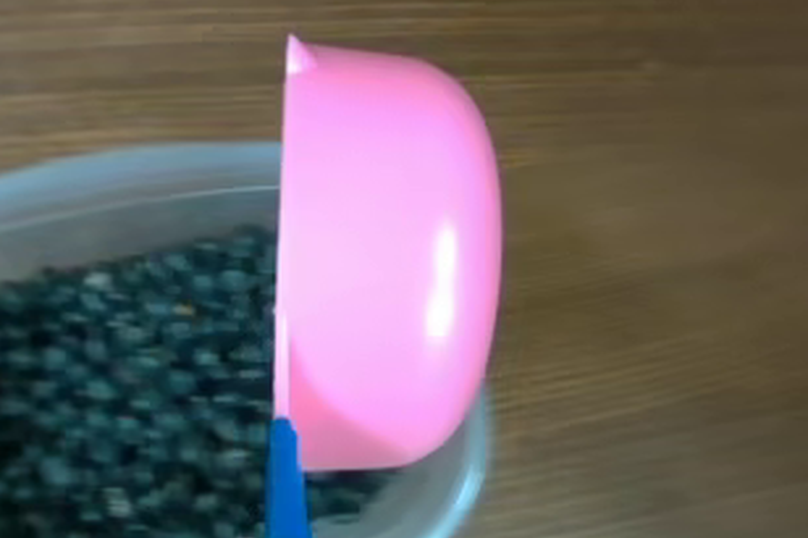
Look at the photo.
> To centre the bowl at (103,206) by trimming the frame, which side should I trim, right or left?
right
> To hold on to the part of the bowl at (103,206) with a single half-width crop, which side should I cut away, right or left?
right
